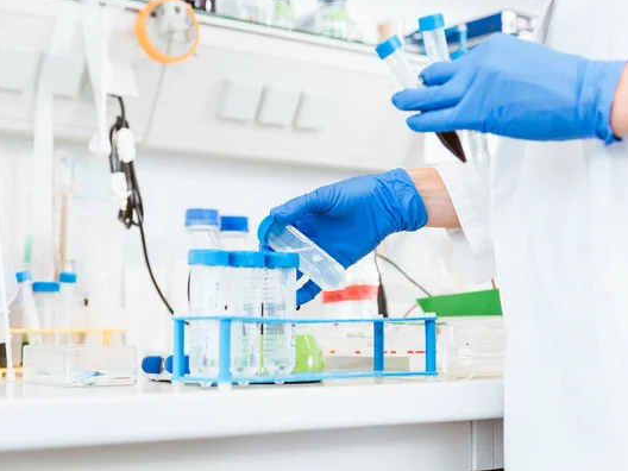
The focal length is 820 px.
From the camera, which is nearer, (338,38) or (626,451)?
(626,451)

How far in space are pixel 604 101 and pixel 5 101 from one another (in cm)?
118

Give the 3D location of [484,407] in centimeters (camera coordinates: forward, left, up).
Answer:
(100, -21, -21)

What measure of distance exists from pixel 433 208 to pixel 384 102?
757 millimetres

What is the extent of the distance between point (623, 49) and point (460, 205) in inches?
14.4

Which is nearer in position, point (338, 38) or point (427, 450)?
point (427, 450)

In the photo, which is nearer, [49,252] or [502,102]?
[502,102]

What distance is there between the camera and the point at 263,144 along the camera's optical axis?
6.21ft

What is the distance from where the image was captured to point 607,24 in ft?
3.41

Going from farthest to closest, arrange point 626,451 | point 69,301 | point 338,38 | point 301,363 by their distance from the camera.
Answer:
point 338,38 > point 69,301 > point 301,363 > point 626,451

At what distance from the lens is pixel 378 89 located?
6.58 ft

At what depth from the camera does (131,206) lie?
165 cm

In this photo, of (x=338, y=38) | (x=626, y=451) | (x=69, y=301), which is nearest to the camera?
(x=626, y=451)

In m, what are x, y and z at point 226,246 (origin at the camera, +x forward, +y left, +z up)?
(1.79, 0.19, -0.02)

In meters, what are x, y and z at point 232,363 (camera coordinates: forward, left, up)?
(0.94, 0.09, -0.15)

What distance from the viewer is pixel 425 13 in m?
2.20

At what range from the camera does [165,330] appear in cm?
175

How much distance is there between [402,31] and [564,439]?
49.0 inches

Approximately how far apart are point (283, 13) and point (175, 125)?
13.8 inches

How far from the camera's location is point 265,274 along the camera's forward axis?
1029mm

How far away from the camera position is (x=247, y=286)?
40.0 inches

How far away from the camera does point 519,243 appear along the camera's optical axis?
3.53 ft

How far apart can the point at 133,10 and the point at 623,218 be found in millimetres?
1078
